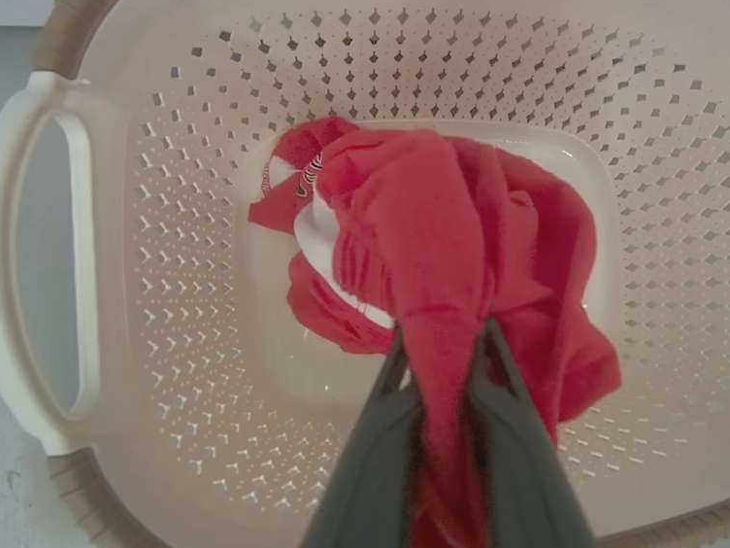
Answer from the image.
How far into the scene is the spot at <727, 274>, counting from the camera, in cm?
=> 16.5
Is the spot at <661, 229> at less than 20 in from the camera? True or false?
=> true
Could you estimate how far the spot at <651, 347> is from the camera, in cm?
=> 19.5
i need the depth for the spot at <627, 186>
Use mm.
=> 212
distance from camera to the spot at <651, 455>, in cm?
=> 16.7
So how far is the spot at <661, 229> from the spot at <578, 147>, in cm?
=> 6.7
